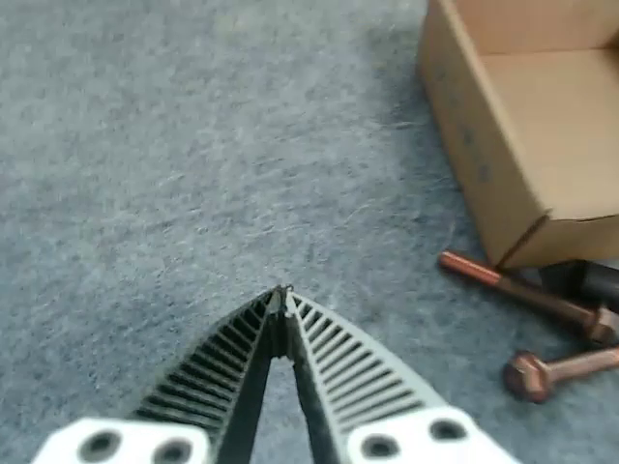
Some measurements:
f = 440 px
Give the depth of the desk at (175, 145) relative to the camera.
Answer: 24.5 cm
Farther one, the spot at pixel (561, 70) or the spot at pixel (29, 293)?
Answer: The spot at pixel (561, 70)
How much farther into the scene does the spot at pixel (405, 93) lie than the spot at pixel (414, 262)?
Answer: 5.7 cm
